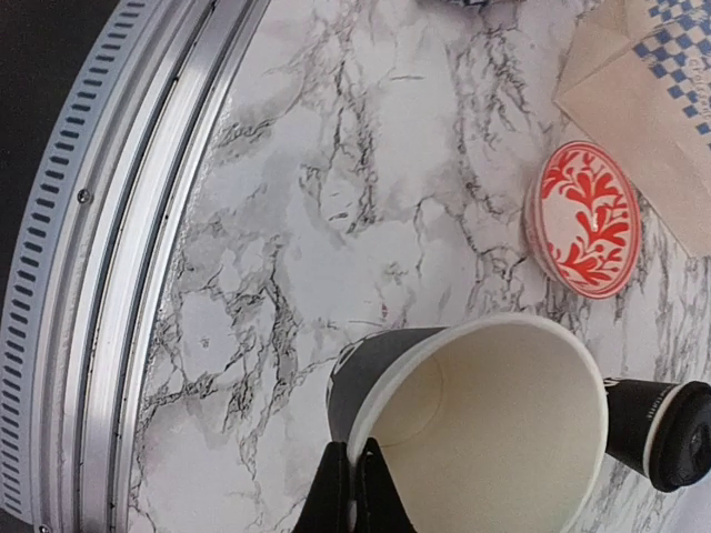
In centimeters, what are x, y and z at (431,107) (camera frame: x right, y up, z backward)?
(6.5, 12.0, -27.2)

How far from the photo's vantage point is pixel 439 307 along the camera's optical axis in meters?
0.27

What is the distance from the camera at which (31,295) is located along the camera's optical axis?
20.8 cm

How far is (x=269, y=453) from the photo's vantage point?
236mm

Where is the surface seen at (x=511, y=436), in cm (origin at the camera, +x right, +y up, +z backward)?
(6.3, -6.6, -12.8)

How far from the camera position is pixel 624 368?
1.007 feet

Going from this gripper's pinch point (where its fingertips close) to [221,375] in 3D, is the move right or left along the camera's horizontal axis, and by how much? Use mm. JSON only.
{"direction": "left", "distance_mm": 82}

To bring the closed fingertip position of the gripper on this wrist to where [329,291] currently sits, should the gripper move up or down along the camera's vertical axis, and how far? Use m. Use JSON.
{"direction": "up", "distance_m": 0.034}

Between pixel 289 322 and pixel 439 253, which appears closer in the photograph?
pixel 289 322

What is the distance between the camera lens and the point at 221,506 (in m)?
0.23

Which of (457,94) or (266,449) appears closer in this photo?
(266,449)

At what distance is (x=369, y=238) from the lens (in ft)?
0.84

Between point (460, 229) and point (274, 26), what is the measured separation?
0.686 feet

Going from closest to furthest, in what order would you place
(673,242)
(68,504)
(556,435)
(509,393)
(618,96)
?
(556,435)
(509,393)
(68,504)
(618,96)
(673,242)

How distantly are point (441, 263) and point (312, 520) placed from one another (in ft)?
0.74

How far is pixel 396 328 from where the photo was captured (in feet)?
0.85

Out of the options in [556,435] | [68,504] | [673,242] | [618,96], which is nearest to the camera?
[556,435]

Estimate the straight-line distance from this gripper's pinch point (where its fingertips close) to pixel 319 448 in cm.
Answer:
16.8

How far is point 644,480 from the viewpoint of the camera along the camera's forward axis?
0.32m

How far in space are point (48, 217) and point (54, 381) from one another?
0.383ft

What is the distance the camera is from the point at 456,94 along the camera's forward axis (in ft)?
0.91

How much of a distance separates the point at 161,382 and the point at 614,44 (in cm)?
42.7

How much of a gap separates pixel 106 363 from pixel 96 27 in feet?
0.86

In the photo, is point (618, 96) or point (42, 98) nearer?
point (42, 98)

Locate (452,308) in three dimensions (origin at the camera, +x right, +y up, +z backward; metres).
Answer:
(0.076, -0.032, -0.267)

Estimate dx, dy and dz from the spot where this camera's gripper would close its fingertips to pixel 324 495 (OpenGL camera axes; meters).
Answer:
(-0.005, 0.005, 0.026)

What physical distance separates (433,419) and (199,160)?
0.21 metres
